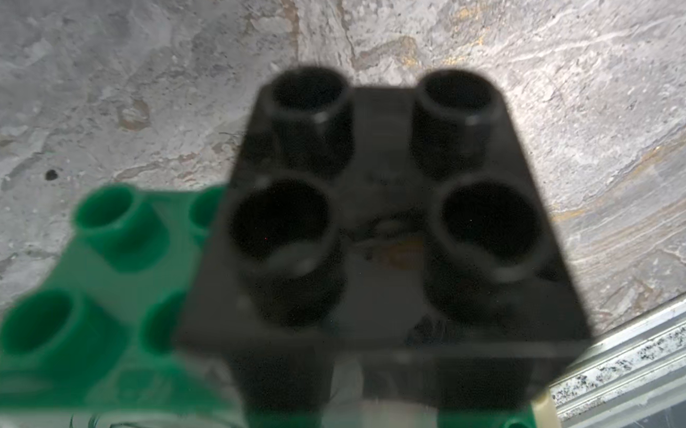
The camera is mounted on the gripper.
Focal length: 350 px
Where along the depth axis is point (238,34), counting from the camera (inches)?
Somewhere near 5.3 in.
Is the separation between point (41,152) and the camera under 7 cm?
No.
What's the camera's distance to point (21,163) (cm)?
16.8 cm, roughly.
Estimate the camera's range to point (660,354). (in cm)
That's 21.4 cm.
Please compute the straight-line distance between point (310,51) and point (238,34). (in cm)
The distance is about 2.7 cm.
